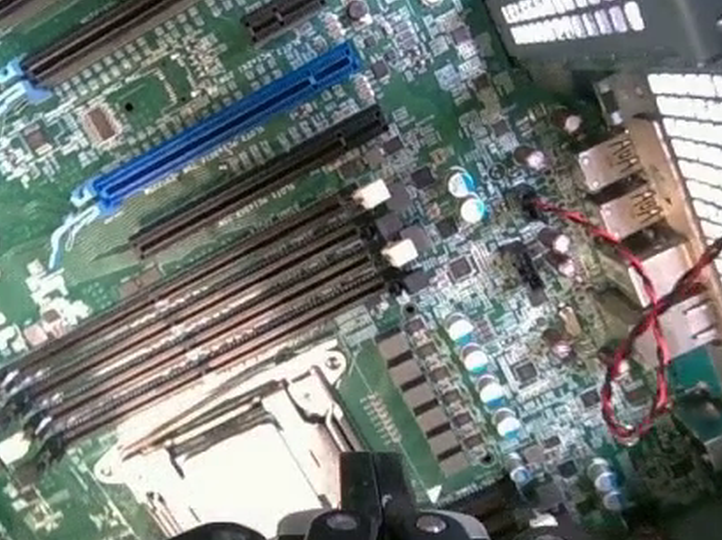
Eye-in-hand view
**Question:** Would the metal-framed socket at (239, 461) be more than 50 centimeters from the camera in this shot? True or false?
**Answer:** False.

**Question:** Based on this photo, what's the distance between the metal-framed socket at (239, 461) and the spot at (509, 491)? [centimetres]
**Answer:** 9.9

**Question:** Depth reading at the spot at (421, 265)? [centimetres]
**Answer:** 23.4

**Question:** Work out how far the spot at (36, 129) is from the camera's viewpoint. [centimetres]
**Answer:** 21.4

